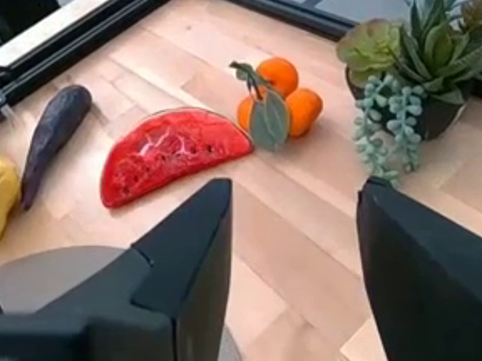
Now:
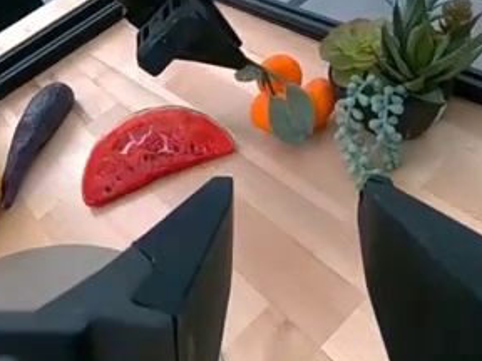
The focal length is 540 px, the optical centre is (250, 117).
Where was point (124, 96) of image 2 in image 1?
[141, 98]
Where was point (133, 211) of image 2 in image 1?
[150, 212]
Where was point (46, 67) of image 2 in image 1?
[63, 70]
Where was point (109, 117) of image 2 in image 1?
[127, 119]
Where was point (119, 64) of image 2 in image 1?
[136, 66]
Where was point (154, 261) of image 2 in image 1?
on the gripper
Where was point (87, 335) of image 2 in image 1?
on the gripper
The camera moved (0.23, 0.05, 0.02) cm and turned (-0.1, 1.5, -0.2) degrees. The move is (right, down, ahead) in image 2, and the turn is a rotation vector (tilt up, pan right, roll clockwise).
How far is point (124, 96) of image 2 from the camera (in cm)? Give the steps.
Same point in image 1: (141, 98)
Lens distortion: small
With the camera's turn undone = (141, 98) rotated by (0.1, -1.5, 0.2) degrees = (126, 97)
Parallax in x = 126 − 124 = 2 px, too small to triangulate
Depth by eye ≈ 64.1 cm
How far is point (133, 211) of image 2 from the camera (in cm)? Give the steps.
Same point in image 1: (150, 212)
Lens distortion: small
With the camera's turn undone = (150, 212) rotated by (0.1, -1.5, 0.2) degrees = (135, 211)
Parallax in x = 135 − 133 = 2 px, too small to triangulate
Depth by eye ≈ 49.7 cm
